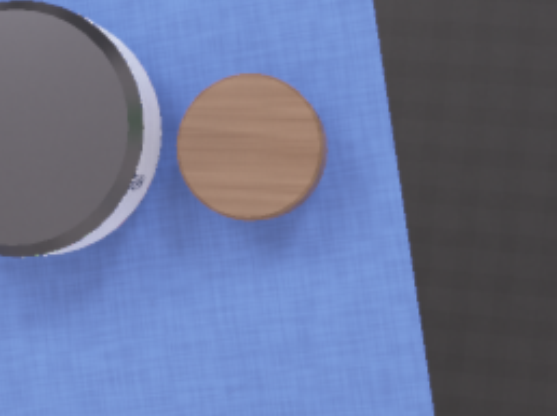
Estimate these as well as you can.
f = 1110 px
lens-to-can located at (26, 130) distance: 14.0 inches.
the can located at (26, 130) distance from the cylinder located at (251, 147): 2.9 inches.
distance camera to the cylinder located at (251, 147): 14.2 inches.
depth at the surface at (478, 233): 14.7 inches.
